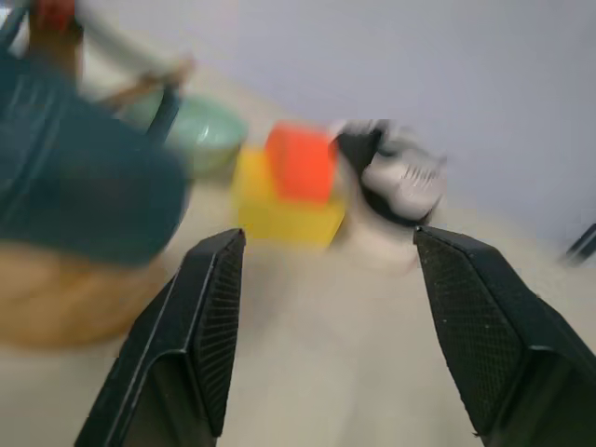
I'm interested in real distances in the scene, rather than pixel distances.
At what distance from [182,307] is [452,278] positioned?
0.06m

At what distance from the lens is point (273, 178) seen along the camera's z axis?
1.176 ft

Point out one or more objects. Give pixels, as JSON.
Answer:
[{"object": "mug", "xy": [75, 177]}]

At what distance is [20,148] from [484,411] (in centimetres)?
14.6

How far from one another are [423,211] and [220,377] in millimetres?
327

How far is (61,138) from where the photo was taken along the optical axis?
0.13 m

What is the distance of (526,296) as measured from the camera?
0.07 metres

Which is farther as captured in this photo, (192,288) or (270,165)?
(270,165)

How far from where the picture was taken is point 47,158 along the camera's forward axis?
0.12m

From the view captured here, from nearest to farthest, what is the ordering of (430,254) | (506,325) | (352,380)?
(506,325), (430,254), (352,380)

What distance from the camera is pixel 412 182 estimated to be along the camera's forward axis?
1.153 feet

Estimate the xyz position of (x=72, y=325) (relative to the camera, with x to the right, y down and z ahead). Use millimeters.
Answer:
(-136, 63, 224)

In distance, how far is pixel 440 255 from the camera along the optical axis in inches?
3.44

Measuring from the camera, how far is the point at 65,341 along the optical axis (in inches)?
9.05

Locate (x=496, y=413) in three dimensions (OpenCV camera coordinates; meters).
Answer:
(0.036, 0.033, 0.064)

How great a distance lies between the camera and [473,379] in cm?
7.0

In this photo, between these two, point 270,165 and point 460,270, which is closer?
point 460,270

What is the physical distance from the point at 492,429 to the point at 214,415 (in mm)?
52
